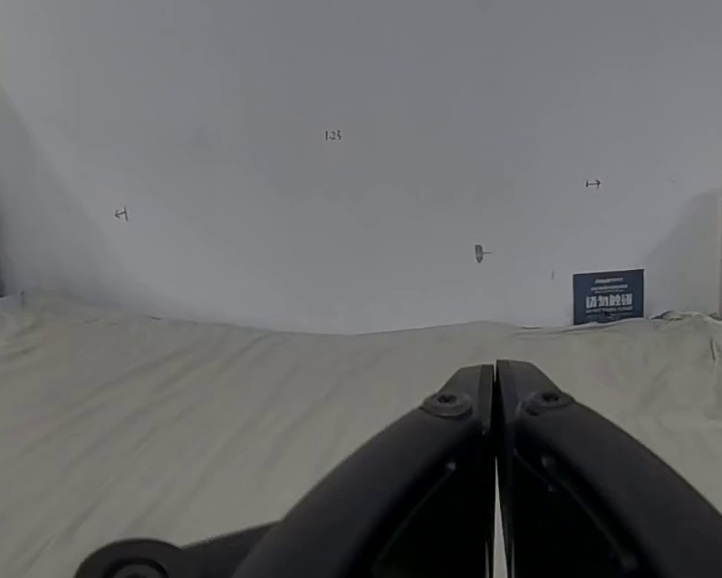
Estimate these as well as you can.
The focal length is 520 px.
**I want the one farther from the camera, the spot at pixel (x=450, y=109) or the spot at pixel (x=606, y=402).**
the spot at pixel (x=450, y=109)

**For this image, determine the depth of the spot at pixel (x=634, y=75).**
The depth is 0.983 meters.

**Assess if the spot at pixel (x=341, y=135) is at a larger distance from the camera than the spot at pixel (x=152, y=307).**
no

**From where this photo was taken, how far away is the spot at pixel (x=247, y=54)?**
It's roughly 1.184 meters from the lens.

